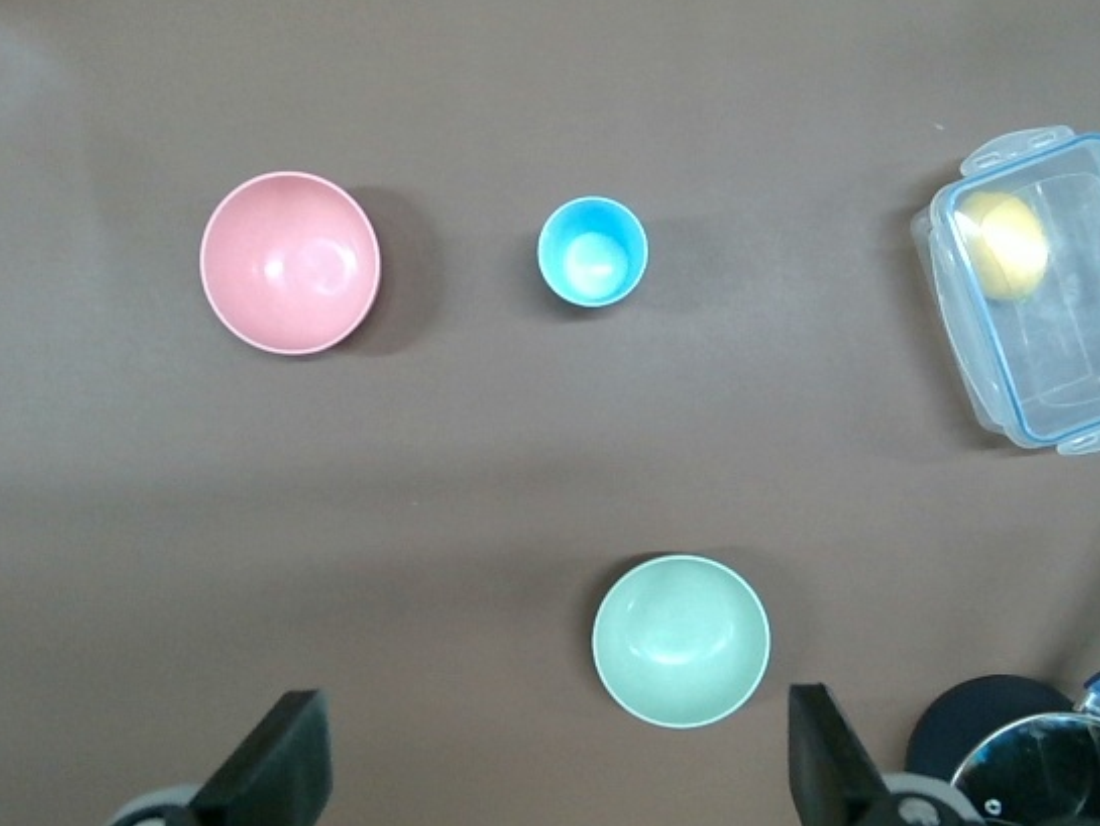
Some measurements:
1. check: width of the blue bowl @ column 592, row 251 < 0.052 meters?
nope
2. Find the distance between the blue bowl @ column 592, row 251 and the camera. Give it in meters.
0.611
